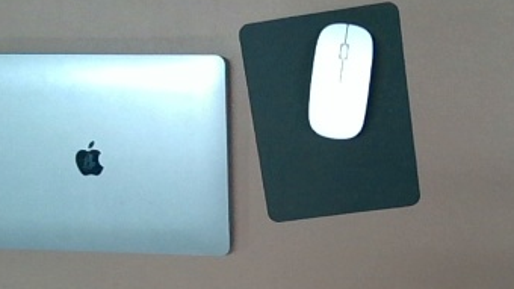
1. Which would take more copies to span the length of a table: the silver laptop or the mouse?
The mouse
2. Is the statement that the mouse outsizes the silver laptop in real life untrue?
Yes
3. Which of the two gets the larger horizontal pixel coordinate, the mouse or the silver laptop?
The mouse
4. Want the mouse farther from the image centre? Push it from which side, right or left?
Left
